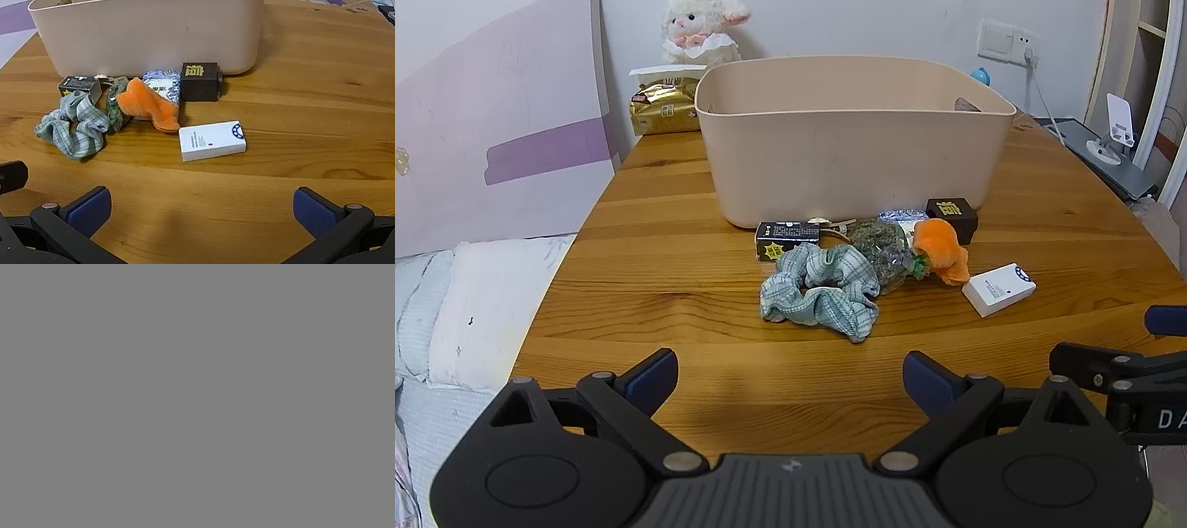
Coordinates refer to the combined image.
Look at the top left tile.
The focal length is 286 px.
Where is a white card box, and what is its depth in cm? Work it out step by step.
Pixel: (212, 140)
Edges: (180, 145), (244, 137)
Apparent size = sqrt((244 - 180)**2 + (145 - 137)**2) = 64 px
Physical size ~ 5.9 cm
Distance = focal length * physical size / apparent size = 286 * 5.9 / 64 = 26.4 cm
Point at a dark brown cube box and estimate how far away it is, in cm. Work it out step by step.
Pixel: (200, 81)
Edges: (180, 82), (222, 82)
Apparent size = 222 - 180 = 42 px
Physical size ~ 4.6 cm
Distance = focal length * physical size / apparent size = 286 * 4.6 / 42 = 31.3 cm
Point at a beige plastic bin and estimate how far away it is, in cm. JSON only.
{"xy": [151, 23], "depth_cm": 28.0}
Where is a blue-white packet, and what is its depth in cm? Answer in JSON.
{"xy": [163, 81], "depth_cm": 31.3}
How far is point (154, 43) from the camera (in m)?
0.301
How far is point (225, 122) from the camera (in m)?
0.297
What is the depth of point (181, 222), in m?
0.222
